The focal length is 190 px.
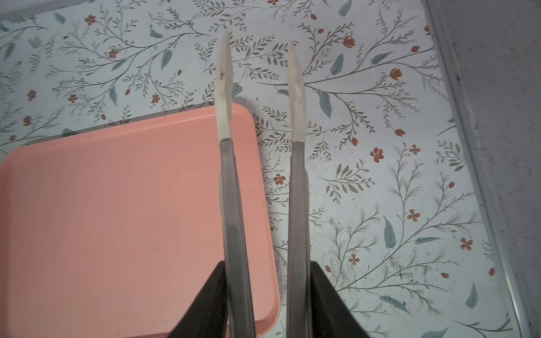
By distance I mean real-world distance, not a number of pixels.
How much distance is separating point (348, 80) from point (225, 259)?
25.9 centimetres

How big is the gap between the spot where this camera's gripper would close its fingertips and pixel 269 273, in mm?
157

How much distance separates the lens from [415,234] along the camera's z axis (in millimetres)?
226

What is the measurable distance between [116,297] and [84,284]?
5.0 centimetres

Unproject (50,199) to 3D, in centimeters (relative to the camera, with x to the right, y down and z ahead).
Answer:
(-31.4, 4.8, 27.2)

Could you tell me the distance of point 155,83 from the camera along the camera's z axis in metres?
0.283

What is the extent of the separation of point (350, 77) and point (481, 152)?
21.7 cm

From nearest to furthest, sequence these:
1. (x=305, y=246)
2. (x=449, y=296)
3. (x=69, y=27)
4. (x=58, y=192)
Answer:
(x=305, y=246), (x=449, y=296), (x=58, y=192), (x=69, y=27)

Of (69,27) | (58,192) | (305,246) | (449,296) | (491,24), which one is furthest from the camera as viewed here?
(69,27)

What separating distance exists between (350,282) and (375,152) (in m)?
0.153

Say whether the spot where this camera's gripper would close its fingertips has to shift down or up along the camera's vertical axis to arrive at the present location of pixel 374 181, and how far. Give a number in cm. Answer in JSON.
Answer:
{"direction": "up", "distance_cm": 3.1}

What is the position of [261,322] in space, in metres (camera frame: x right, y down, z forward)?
(-0.009, 0.177, 0.226)

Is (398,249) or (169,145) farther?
(169,145)

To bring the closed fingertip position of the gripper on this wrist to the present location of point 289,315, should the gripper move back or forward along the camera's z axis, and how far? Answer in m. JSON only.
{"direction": "back", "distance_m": 0.022}

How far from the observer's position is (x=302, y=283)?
0.075m

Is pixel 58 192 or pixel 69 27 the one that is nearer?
pixel 58 192

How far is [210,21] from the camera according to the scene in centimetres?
28.7

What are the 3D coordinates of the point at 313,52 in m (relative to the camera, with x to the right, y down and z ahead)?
(0.062, -0.148, 0.265)

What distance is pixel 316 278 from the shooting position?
78mm

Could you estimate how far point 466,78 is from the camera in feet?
0.913

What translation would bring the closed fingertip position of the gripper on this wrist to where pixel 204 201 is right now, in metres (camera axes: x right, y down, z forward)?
(-0.084, -0.005, 0.155)

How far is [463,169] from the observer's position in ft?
0.749

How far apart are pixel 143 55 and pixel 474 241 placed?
1.641ft

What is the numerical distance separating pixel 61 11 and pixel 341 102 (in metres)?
0.479

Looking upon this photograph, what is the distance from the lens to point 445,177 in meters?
0.230

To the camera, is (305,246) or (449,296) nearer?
(305,246)

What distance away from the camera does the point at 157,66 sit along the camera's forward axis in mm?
286
